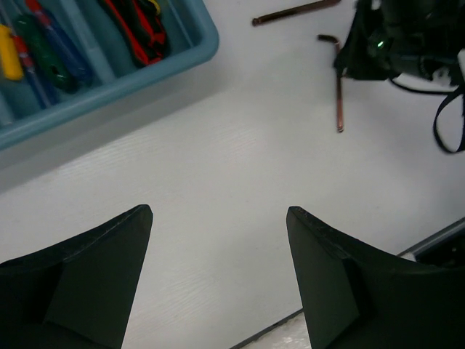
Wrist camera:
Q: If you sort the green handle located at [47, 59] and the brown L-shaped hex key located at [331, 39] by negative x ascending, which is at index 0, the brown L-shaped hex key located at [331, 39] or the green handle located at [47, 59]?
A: The brown L-shaped hex key
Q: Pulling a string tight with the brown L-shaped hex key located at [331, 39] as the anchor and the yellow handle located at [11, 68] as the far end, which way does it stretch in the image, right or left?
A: Left
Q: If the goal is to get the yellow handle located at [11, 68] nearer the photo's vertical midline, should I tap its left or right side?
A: Left
